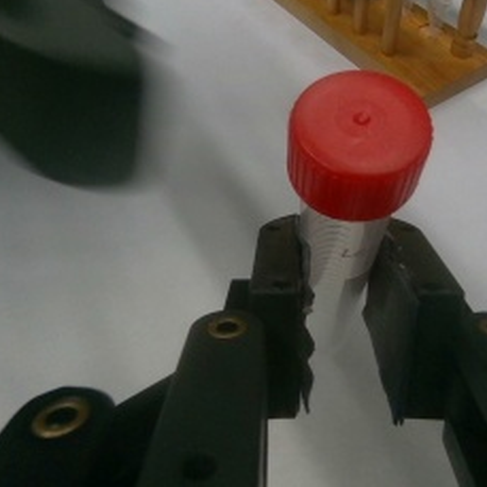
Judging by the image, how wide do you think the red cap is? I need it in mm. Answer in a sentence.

The width across the red cap works out to 18 mm.

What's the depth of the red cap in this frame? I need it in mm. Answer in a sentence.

The image puts the red cap at a depth of 61 mm.

